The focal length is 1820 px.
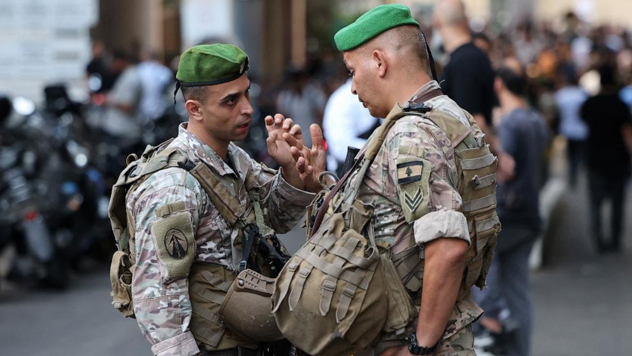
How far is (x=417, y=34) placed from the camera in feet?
19.4

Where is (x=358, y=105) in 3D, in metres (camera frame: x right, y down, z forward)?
(0.29, -0.49, 12.37)

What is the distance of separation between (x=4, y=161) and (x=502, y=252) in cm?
629

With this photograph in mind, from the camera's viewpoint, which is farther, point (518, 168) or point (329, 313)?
point (518, 168)

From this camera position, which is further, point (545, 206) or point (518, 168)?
point (545, 206)

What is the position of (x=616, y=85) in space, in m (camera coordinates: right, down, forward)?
(3.49, -1.07, 21.16)

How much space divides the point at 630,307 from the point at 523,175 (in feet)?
13.5

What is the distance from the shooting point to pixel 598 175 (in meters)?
20.9

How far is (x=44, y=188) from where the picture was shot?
16.8 meters

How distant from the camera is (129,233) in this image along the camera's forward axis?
20.8ft

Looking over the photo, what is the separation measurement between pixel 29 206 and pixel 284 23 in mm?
45993

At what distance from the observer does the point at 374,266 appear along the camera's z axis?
5484 millimetres

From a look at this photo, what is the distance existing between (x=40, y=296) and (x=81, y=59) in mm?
7111

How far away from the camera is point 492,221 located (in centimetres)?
592

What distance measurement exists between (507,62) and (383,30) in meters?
10.2

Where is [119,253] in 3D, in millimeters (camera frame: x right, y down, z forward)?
(-688, 264, 6375)

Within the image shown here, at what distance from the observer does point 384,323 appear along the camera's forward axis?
5.56m

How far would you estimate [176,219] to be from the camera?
231 inches

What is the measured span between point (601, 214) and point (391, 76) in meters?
15.1

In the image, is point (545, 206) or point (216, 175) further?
point (545, 206)

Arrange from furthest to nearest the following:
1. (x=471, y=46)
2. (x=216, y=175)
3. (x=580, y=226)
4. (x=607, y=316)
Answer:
1. (x=580, y=226)
2. (x=607, y=316)
3. (x=471, y=46)
4. (x=216, y=175)

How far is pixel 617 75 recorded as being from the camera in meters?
22.5

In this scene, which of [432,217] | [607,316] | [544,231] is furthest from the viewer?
[544,231]
